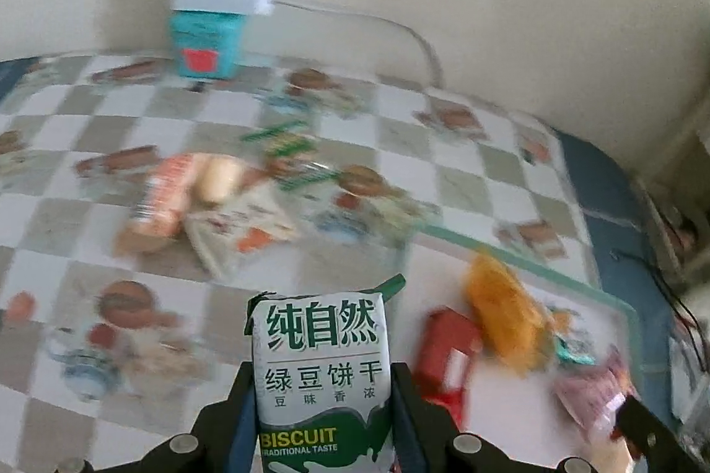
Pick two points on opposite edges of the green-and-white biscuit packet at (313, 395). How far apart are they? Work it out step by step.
True size: about 3.8 cm
Opposite edges: (256, 399), (390, 390)
Size in pixels = sqrt((390 - 256)^2 + (399 - 390)^2) = 134 px
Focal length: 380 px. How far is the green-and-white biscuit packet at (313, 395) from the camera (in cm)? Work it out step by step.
Distance = focal length * true size / size in pixels = 380 * 3.8 / 134 = 10.8 cm
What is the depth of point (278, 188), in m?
0.334
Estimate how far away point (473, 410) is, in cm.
27.7
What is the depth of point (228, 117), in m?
0.381
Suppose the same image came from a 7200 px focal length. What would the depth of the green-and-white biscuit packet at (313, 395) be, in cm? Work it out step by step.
Distance = focal length * true size / size in pixels = 7200 * 3.8 / 134 = 204.2 cm
